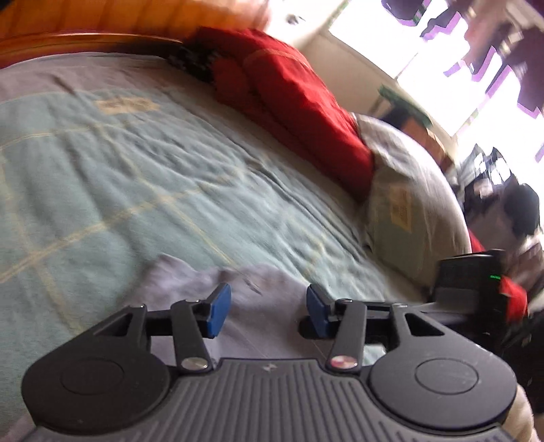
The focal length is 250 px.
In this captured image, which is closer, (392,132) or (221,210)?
(221,210)

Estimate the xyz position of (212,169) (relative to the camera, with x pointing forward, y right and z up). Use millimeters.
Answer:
(346, -81, 84)

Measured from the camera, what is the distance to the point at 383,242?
48.2cm

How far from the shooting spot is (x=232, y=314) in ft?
0.613

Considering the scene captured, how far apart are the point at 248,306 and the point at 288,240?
150 millimetres

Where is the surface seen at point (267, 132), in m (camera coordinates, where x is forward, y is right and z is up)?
(0.588, -0.007, 0.236)

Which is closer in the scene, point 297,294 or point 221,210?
point 297,294

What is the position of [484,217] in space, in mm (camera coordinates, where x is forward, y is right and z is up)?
(1361, 1571, 86)

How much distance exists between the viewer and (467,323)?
0.152 m

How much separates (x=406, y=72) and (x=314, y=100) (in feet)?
6.312

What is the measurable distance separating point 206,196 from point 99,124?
18.8 centimetres

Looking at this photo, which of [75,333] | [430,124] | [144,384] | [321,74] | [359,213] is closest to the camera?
[144,384]

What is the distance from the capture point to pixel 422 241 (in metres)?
0.484

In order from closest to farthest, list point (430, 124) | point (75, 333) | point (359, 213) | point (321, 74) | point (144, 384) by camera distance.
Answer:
point (144, 384) < point (75, 333) < point (359, 213) < point (430, 124) < point (321, 74)

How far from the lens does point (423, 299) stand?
0.482 m

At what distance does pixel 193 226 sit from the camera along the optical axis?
250 millimetres

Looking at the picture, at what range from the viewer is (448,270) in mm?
215

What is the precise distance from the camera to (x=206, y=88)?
60.0 centimetres

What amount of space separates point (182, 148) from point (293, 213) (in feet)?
0.630

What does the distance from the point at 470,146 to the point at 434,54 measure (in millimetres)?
903

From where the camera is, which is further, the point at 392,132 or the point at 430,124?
the point at 430,124

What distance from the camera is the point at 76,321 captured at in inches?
4.87
